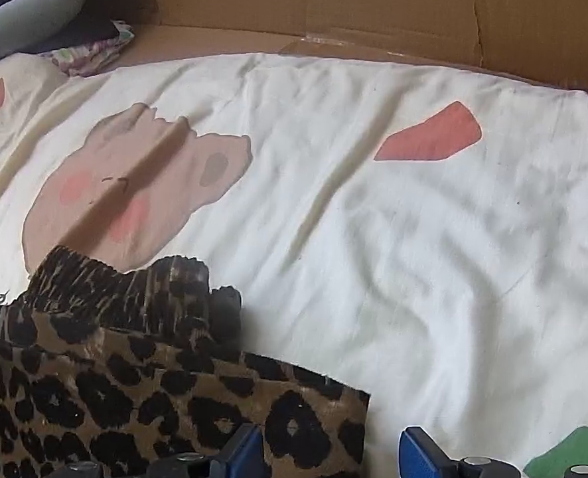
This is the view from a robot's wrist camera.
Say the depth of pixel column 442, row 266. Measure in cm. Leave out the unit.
26.4
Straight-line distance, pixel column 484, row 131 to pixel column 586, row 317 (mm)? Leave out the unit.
160
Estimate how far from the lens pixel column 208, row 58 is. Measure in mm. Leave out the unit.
514
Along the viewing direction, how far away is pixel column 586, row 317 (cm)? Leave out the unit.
22.0
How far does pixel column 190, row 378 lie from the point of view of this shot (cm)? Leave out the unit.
21.4
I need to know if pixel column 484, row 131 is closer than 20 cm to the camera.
No.
